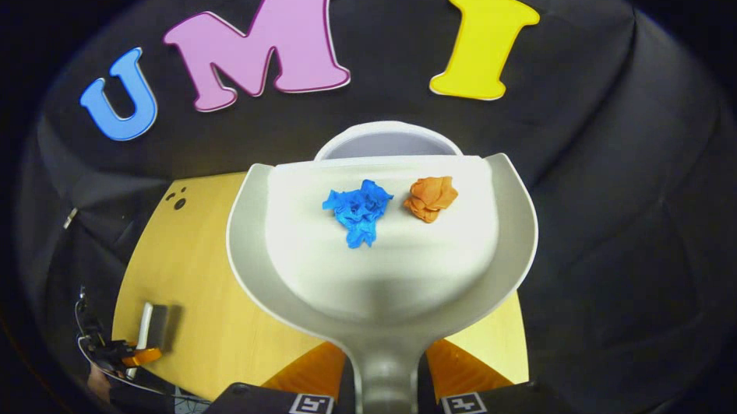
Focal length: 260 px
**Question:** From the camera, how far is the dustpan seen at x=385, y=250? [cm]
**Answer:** 16.1 cm

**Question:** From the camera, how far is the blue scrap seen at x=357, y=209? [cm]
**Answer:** 17.1 cm

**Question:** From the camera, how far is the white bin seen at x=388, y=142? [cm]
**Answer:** 41.3 cm

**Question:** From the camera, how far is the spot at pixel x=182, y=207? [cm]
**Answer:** 58.9 cm

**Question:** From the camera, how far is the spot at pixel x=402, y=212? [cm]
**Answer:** 17.2 cm

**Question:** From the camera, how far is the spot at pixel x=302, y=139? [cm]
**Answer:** 53.7 cm

